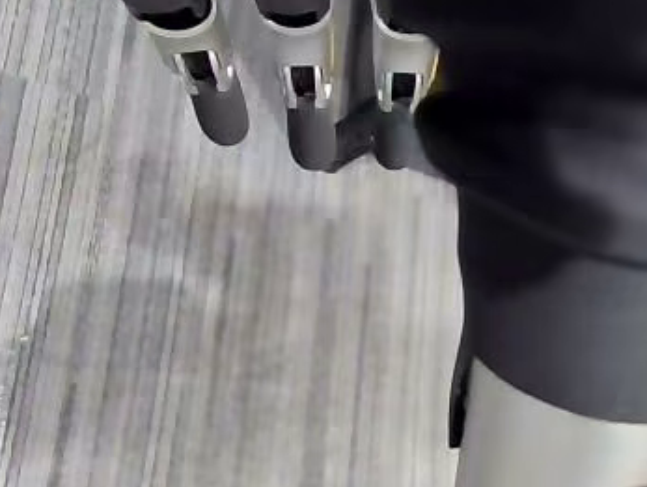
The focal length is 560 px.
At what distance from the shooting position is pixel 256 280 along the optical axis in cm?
66.1

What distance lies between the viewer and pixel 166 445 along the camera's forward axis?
60.5cm

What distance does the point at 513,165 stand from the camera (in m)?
0.07

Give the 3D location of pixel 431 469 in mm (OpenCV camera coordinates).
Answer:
(140, 293, 722)

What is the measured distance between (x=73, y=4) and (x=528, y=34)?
0.67m

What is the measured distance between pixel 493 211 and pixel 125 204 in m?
0.59

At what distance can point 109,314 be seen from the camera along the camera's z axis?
0.60 m

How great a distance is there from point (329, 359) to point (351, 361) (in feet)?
0.10

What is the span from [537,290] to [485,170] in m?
0.02

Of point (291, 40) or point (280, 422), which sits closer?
point (291, 40)

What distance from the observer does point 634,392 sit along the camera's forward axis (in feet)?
0.24

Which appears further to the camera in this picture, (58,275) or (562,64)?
(58,275)

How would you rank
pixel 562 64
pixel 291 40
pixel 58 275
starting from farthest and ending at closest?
pixel 58 275 > pixel 291 40 > pixel 562 64

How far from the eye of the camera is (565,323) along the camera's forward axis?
74mm

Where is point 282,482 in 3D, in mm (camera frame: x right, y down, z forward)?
(-42, 263, 643)

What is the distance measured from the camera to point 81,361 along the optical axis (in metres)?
0.59

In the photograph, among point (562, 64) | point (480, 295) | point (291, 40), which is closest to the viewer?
point (562, 64)

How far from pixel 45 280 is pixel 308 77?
1.594 ft

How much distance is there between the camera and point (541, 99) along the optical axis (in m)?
0.06

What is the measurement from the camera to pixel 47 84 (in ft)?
2.00

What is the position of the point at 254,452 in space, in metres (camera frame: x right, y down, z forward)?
(-0.072, 0.226, 0.637)

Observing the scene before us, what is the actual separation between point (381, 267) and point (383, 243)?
3.2 cm

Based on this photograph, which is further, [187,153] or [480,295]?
[187,153]
